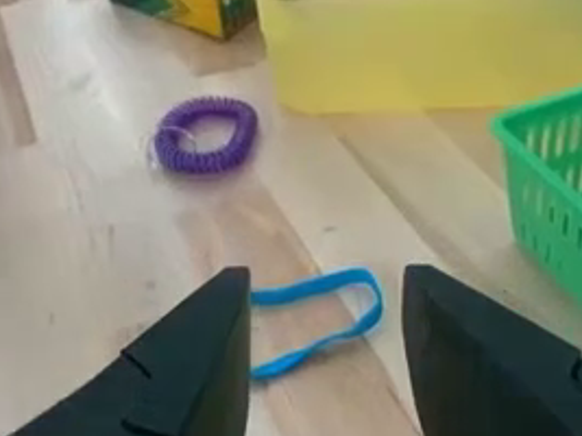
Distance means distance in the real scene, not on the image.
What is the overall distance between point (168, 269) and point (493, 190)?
143mm

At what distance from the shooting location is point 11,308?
0.275 metres

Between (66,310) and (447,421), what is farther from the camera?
(66,310)

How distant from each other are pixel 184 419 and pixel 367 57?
28.0cm

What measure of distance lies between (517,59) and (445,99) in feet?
0.125

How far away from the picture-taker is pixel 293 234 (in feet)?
0.973

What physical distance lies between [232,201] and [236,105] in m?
0.062

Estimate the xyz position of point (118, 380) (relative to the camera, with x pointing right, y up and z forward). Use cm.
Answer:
(-1.7, -1.6, 6.9)

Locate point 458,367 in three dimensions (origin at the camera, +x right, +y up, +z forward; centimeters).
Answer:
(2.0, -1.8, 8.6)

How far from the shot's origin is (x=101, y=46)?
0.407 meters

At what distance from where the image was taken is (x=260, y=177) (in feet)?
1.057

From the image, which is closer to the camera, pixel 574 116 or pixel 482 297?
pixel 482 297

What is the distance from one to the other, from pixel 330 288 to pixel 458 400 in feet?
0.621

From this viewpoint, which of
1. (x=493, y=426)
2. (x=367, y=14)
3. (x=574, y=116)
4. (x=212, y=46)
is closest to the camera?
(x=493, y=426)

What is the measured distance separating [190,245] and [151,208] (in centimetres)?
3.0

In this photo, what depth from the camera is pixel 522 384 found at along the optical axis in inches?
2.81

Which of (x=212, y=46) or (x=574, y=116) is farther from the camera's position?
(x=212, y=46)

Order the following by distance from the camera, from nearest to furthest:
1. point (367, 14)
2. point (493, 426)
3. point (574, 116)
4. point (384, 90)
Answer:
point (493, 426), point (574, 116), point (367, 14), point (384, 90)

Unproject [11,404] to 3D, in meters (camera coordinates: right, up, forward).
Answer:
(-0.097, -0.065, 0.246)

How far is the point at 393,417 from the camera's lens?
9.39 inches

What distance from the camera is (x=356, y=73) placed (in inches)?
13.03

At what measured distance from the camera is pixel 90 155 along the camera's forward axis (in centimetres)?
33.7

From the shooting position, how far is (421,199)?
1.010 ft
